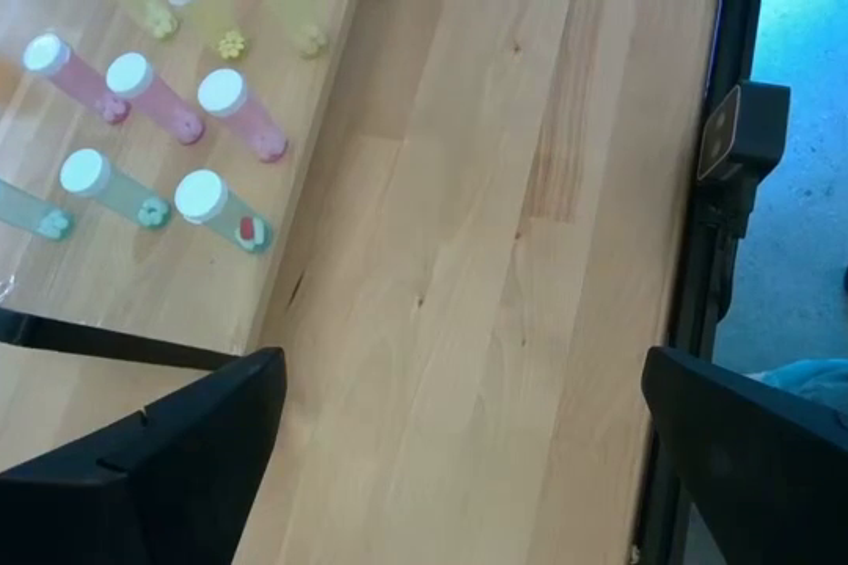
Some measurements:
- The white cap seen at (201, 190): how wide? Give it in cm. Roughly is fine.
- 3 centimetres.
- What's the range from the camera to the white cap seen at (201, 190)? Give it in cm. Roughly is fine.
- 26 centimetres.
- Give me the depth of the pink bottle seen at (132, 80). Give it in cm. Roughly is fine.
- 29 centimetres.
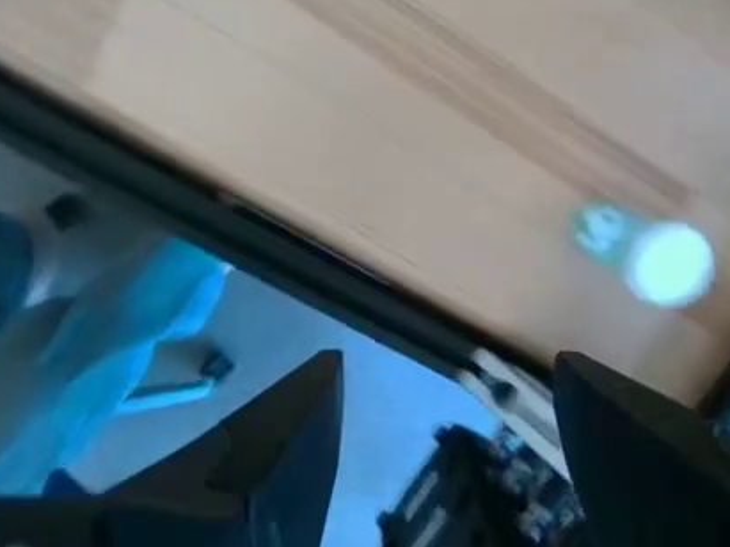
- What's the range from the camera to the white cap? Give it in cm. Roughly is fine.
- 19 centimetres.
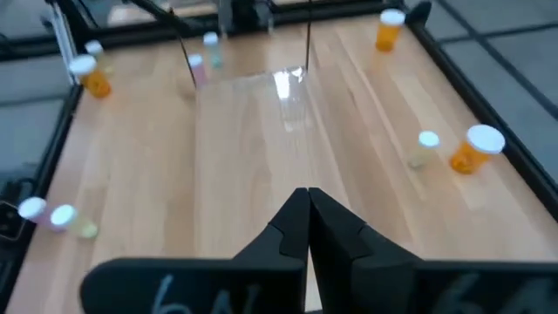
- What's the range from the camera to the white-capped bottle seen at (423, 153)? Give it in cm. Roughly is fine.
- 40 centimetres.
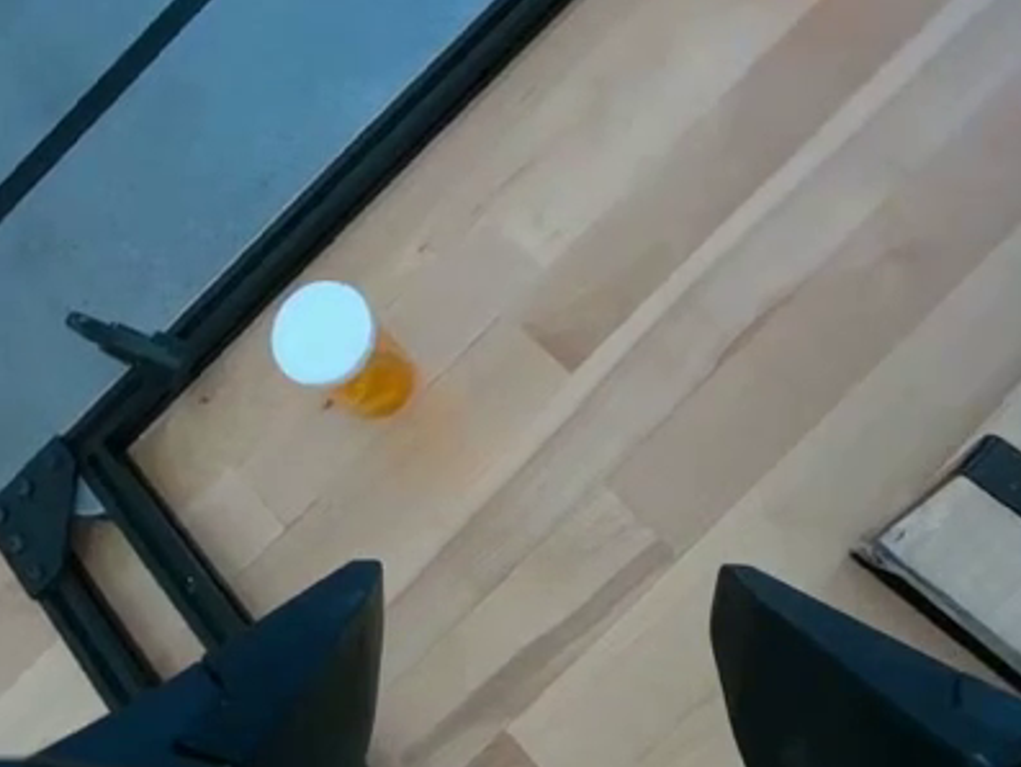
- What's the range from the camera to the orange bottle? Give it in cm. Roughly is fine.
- 34 centimetres.
